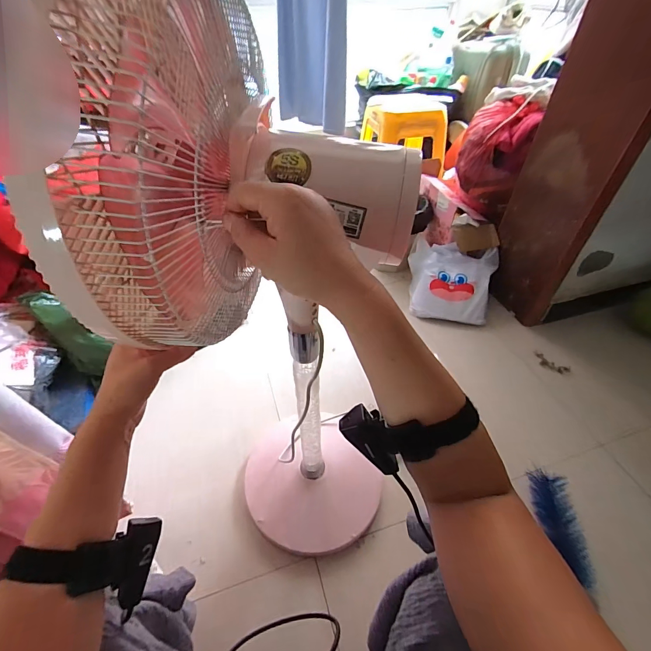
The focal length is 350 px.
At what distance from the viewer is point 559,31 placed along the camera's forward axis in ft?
5.92

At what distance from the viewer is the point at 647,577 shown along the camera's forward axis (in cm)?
98.4

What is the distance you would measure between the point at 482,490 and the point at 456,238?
4.348 ft

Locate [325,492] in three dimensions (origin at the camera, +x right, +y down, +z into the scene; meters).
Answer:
(0.001, 0.398, 0.828)

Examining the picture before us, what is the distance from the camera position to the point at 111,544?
32.6 cm

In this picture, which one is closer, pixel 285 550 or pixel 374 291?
pixel 374 291

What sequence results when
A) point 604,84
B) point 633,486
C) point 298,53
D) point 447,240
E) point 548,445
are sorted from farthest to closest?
point 298,53, point 447,240, point 548,445, point 633,486, point 604,84

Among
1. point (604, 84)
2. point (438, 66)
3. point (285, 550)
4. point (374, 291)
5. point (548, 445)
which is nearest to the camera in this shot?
point (374, 291)

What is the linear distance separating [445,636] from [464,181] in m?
1.43

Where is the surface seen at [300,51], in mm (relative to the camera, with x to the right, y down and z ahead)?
(-124, -1340, 1692)

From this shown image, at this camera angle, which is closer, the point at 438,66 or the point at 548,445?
the point at 548,445

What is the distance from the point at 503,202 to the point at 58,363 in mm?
1571

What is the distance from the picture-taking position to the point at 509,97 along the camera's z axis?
121.7 cm

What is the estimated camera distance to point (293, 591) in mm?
739

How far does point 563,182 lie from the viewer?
105.1 centimetres

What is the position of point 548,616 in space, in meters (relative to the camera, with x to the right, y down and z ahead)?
(0.141, 0.185, 0.220)

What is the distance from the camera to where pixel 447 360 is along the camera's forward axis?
5.053 feet

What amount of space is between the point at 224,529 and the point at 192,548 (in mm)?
76

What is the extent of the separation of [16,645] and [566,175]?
140.6 cm

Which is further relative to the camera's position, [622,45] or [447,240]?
[447,240]

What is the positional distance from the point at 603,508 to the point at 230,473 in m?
1.15

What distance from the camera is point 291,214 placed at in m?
0.24

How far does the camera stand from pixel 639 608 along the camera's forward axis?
101.7 cm
